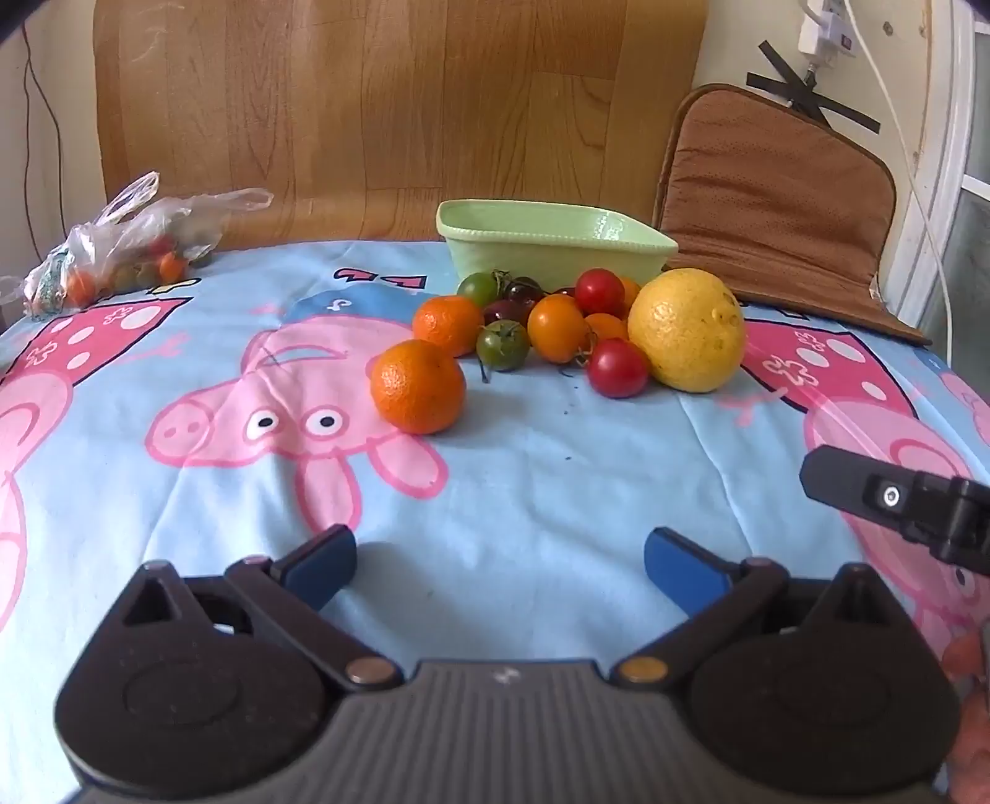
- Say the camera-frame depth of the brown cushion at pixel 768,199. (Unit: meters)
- 0.448 m.
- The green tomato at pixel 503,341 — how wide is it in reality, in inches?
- 1.0 in.
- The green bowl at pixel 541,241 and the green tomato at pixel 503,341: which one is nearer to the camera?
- The green tomato.
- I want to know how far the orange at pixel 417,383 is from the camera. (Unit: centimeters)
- 18.2 cm.
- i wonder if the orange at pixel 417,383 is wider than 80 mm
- Nope.
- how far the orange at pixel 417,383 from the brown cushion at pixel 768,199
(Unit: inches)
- 20.2 in.
